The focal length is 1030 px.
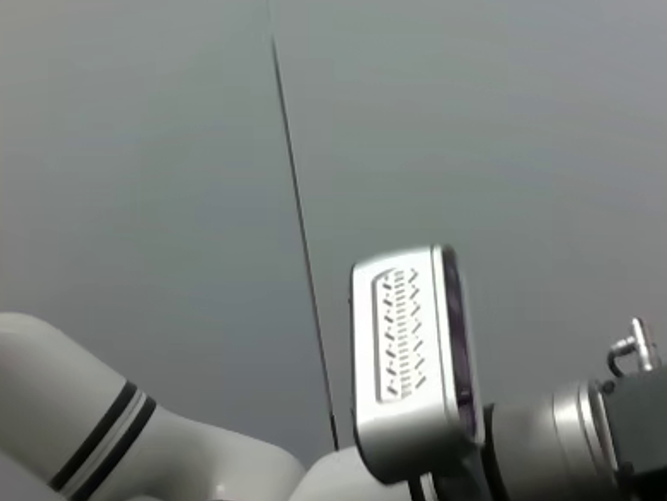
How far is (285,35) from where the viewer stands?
33.00 inches

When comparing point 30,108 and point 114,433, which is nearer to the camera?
point 114,433

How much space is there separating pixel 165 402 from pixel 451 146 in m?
0.311

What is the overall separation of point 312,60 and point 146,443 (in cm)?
40.8

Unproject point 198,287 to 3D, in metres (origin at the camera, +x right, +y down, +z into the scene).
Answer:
(-0.109, 0.030, 0.841)

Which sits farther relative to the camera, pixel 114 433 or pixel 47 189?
pixel 47 189

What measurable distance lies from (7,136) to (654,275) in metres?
0.539

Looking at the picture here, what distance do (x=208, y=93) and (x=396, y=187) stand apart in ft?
0.564

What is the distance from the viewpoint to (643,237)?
86.9cm

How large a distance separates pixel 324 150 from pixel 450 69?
0.123 m

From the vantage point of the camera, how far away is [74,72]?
0.826 metres

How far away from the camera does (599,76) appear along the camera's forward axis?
2.820 feet

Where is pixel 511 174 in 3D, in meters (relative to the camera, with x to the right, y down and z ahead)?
(0.148, -0.063, 0.857)

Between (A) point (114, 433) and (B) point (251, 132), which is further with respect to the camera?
(B) point (251, 132)

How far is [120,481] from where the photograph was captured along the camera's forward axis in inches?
20.77

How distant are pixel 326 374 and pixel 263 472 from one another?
1.037 ft

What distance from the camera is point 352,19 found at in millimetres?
842

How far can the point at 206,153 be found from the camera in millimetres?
838

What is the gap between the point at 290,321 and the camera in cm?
84.8

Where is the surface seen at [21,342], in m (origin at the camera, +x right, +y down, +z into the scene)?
(-0.153, 0.045, 0.516)

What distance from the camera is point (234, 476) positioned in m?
0.533
